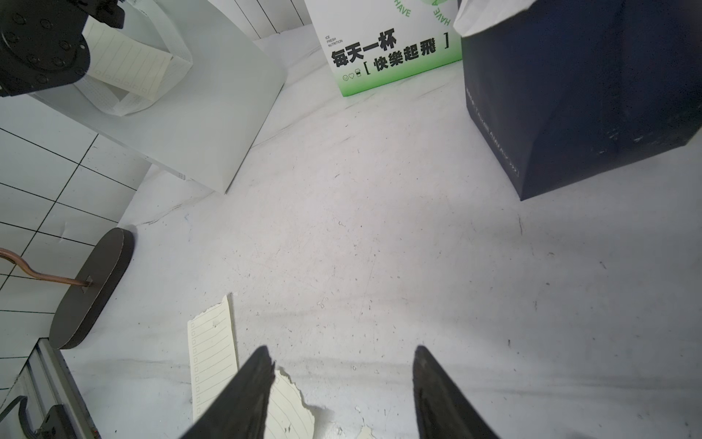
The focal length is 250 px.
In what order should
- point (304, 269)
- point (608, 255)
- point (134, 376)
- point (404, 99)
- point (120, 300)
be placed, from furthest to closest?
1. point (120, 300)
2. point (134, 376)
3. point (404, 99)
4. point (304, 269)
5. point (608, 255)

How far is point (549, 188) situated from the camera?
0.194m

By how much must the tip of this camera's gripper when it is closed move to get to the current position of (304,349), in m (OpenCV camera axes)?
(-0.037, 0.071, 0.151)

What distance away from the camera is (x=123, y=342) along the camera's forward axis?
389mm

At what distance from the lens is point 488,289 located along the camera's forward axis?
0.194 metres

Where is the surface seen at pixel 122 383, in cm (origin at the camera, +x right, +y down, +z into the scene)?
(-31.6, 22.1, 35.5)

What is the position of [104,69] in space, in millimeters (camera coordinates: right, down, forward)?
(-295, -175, 306)

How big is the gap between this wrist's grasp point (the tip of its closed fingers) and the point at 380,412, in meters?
0.142

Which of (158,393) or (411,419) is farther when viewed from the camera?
(158,393)

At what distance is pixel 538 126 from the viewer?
0.467 feet

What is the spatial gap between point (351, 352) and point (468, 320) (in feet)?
0.340

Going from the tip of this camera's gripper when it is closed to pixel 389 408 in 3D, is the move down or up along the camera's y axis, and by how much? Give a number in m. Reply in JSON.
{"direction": "down", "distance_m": 0.090}

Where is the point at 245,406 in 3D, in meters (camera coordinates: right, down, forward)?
(-0.026, 0.048, 0.068)

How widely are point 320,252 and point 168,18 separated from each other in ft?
1.240

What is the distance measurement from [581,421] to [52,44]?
1.494ft

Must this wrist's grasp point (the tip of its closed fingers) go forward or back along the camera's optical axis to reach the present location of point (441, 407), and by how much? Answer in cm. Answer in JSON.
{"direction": "back", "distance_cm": 2.7}

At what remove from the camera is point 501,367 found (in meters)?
0.174

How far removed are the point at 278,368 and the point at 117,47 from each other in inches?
16.56

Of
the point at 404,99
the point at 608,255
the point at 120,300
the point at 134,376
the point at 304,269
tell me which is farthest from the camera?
the point at 120,300

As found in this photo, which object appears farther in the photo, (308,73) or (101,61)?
(308,73)

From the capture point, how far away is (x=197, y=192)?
45.0cm

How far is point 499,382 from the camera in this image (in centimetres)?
17.2

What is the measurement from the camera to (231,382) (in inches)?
2.92

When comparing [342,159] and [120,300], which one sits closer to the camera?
[342,159]

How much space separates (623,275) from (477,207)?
98 millimetres

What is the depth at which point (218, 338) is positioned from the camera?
30.1cm

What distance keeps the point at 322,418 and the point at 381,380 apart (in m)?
0.064
